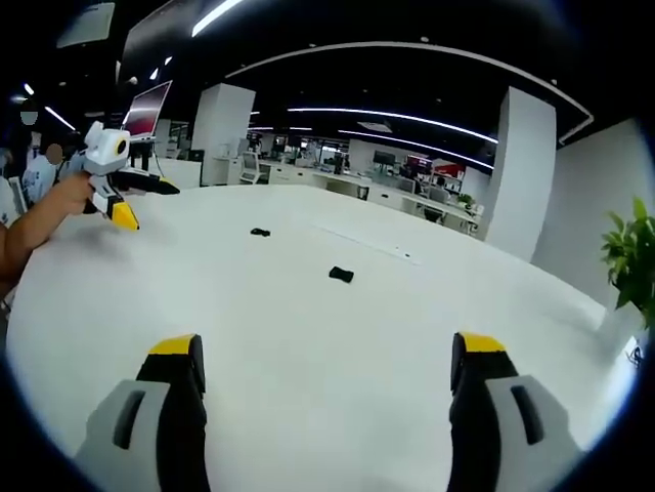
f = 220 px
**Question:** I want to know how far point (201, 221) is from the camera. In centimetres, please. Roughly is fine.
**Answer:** 36cm

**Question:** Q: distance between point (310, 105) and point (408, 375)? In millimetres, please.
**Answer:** 5785mm

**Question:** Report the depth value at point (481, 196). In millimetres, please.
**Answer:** 4429mm

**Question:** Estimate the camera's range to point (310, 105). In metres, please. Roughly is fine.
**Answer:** 4.61m

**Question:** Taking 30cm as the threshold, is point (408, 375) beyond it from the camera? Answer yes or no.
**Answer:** no

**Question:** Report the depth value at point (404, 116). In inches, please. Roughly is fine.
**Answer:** 154in

